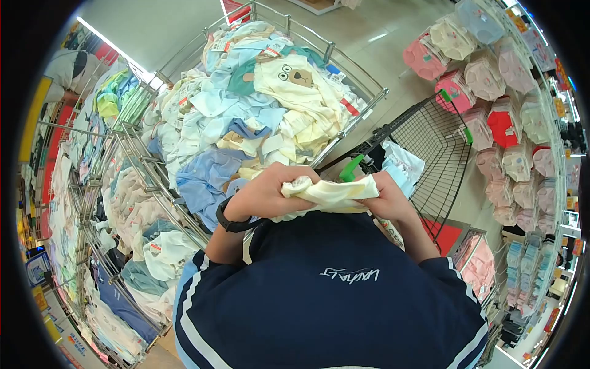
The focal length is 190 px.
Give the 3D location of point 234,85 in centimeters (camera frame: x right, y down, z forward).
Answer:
(-23.5, -37.9, 52.0)

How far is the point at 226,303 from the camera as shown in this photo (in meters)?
0.18

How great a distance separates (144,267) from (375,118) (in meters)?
1.92

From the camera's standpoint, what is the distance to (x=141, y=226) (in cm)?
49.9

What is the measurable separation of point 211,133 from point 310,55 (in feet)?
1.61

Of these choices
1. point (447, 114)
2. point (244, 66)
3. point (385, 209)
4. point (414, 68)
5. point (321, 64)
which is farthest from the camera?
point (414, 68)

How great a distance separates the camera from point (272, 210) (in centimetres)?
25.7

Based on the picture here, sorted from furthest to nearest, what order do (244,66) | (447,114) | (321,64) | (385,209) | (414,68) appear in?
(414,68) → (447,114) → (321,64) → (244,66) → (385,209)

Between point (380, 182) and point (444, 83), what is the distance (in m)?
1.55

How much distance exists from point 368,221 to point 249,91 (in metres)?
0.53

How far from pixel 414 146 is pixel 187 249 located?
1333mm

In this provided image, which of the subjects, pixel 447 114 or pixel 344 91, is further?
pixel 447 114

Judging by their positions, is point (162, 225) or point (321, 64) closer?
point (162, 225)

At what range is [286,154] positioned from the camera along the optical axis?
23.88 inches

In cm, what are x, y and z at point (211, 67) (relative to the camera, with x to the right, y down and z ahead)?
(-35.6, -50.1, 52.8)

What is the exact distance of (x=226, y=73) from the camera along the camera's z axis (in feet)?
1.66

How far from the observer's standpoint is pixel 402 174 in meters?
1.00

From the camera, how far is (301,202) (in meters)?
0.26

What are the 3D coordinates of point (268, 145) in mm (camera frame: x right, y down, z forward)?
(-116, -171, 590)

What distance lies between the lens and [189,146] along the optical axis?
0.54m

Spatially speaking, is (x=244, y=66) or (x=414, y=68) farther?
(x=414, y=68)

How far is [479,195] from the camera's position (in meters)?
1.78

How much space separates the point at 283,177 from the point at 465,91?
173.3cm
